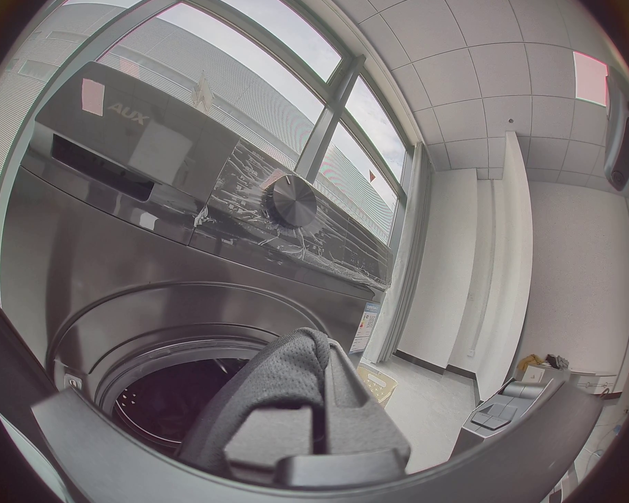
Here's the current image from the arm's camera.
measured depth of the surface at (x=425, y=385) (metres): 1.34
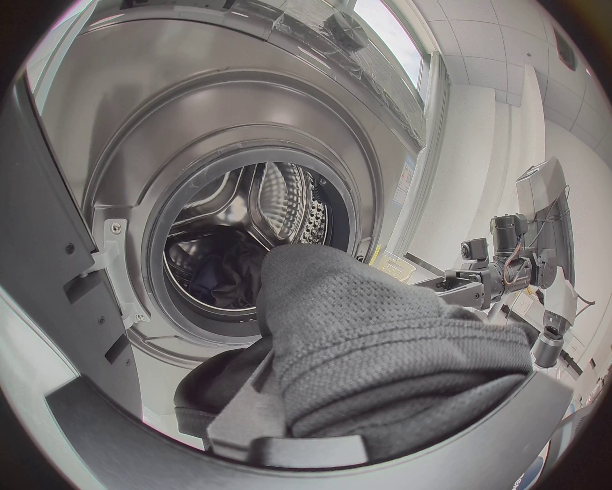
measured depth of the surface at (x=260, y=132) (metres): 0.14
